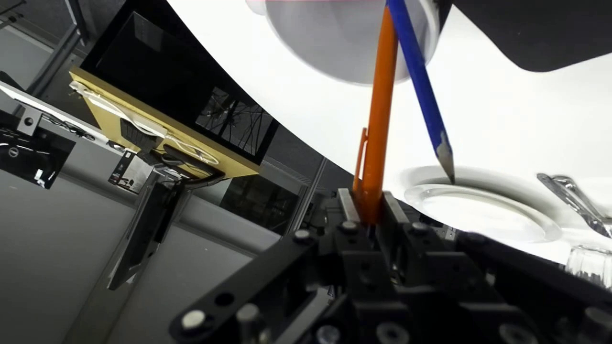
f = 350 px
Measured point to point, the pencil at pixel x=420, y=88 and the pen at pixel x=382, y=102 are 18mm apart.
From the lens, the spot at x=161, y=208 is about 1186mm away.
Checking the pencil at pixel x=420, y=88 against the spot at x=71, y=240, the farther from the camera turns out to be the spot at x=71, y=240.
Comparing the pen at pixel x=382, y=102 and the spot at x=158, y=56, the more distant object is the spot at x=158, y=56.
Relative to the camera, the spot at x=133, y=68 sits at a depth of 1150mm.
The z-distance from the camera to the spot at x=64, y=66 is 2504mm.
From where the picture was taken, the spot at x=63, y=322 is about 3010mm away.
